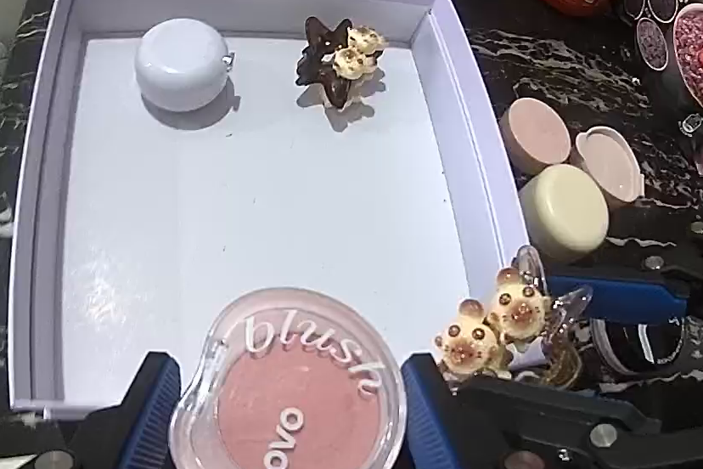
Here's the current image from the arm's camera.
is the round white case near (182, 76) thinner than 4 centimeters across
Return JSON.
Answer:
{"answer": false}
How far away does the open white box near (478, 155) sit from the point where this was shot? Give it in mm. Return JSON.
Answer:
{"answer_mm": 264}
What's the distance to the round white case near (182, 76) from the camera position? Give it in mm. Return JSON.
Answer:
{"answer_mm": 250}
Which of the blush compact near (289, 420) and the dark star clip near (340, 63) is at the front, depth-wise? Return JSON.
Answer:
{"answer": "blush compact"}
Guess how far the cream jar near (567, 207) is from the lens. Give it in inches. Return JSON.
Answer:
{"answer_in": 10.0}
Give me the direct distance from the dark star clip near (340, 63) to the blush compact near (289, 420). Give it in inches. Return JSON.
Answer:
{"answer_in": 8.0}
